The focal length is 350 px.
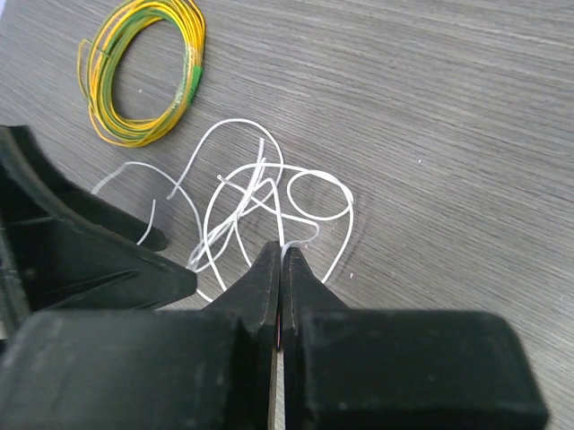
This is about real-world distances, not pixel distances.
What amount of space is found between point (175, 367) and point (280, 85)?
237 mm

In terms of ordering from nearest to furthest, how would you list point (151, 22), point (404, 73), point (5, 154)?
point (5, 154)
point (404, 73)
point (151, 22)

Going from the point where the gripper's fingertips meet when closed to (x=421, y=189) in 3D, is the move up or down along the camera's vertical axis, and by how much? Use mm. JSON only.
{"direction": "up", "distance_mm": 32}

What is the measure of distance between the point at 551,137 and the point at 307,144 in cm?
13.3

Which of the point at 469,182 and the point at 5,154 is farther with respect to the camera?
the point at 469,182

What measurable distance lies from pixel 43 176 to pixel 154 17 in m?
0.166

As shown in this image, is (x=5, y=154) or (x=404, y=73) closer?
(x=5, y=154)

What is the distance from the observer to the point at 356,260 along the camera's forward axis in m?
0.213

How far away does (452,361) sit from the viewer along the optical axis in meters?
0.032

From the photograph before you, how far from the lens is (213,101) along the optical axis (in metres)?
0.267

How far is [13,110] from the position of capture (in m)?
0.384

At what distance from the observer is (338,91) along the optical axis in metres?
0.225

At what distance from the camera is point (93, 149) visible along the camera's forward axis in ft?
1.057

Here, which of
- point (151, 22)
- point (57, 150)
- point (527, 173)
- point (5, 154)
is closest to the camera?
point (5, 154)

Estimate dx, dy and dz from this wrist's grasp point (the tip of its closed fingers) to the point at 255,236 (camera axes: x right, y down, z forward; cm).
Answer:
(-2.0, -0.2, 9.4)

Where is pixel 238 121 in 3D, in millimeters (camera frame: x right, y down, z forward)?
(-37, -68, 257)

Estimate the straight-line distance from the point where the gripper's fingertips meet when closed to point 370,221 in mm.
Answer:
82

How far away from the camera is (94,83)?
1.012 feet

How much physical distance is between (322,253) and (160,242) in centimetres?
13.0

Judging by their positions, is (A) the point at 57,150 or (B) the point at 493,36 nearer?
(B) the point at 493,36

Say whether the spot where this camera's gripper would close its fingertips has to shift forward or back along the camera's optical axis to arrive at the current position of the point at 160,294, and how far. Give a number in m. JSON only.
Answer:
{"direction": "forward", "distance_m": 0.041}

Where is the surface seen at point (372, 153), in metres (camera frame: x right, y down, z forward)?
(0.051, -0.037, 0.213)

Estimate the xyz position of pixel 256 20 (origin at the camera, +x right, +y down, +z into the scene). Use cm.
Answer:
(-2.4, -14.3, 25.7)

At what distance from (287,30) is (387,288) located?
18.6 centimetres

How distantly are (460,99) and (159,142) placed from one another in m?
0.223

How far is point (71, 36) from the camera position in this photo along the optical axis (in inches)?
13.78

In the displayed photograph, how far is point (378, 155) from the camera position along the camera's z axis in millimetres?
212
